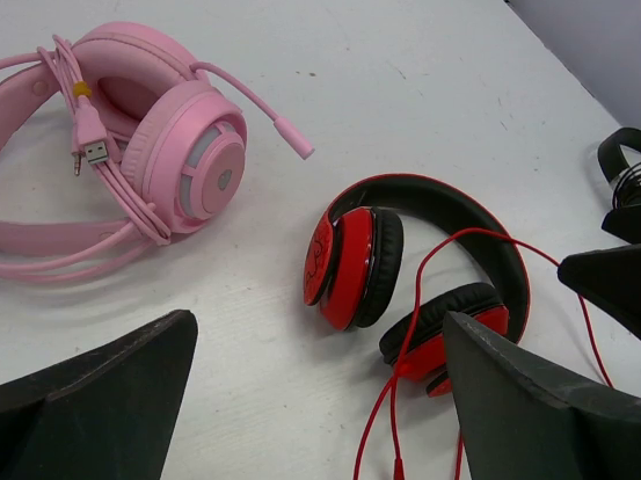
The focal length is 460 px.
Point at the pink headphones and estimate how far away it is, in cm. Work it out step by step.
Pixel: (135, 87)
Opposite edges: (73, 44), (157, 243)
Size in pixels = √((157 − 73)² + (243 − 44)²) = 216 px
Actual size ≈ 14.8 cm
Depth = focal length × actual size ÷ size in pixels = 460 × 14.8 ÷ 216 = 31.5 cm
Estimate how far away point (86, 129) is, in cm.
27.7
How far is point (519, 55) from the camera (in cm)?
62.6
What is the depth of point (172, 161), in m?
0.278
